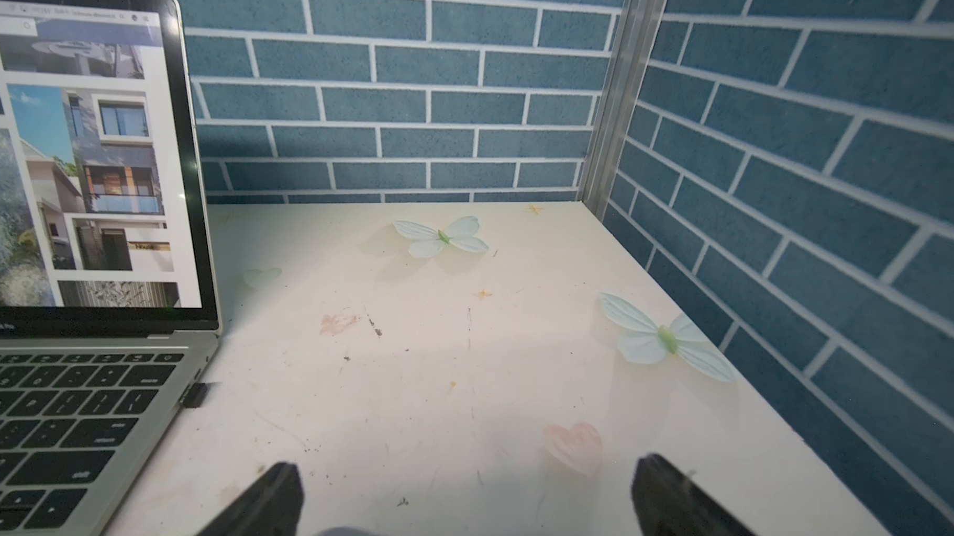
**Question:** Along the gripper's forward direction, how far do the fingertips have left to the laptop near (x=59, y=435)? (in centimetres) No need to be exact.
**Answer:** approximately 7 centimetres

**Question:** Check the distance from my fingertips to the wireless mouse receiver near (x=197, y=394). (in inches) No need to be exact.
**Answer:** approximately 8 inches

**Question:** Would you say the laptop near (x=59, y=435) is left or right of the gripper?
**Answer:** left

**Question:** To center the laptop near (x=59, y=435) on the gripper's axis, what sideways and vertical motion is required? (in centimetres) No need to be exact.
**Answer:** left by 22 centimetres, down by 8 centimetres

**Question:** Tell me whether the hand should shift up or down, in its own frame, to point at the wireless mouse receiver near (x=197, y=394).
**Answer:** down

